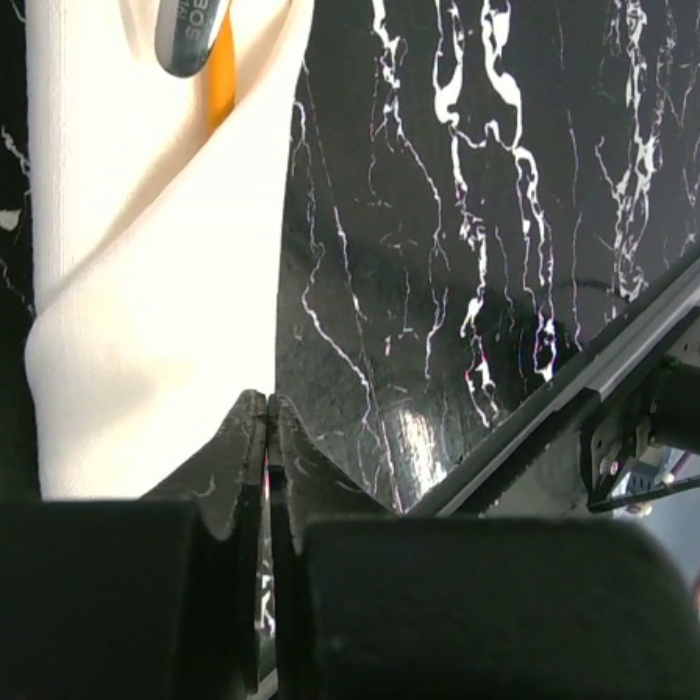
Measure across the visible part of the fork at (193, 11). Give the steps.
True span ~ 1.4 cm
Opposite edges: (158, 7), (226, 15)
Span in the image = sqrt((226 - 158)**2 + (15 - 7)**2) = 68 px
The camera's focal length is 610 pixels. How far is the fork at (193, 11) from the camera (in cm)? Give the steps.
Distance from the camera = focal length * true span / span in the image = 610 * 1.4 / 68 = 12.6 cm
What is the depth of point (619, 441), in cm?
42.2
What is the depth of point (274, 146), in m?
0.17
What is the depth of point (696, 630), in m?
0.03
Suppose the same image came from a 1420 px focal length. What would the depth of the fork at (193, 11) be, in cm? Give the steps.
Distance from the camera = focal length * true span / span in the image = 1420 * 1.4 / 68 = 29.2 cm
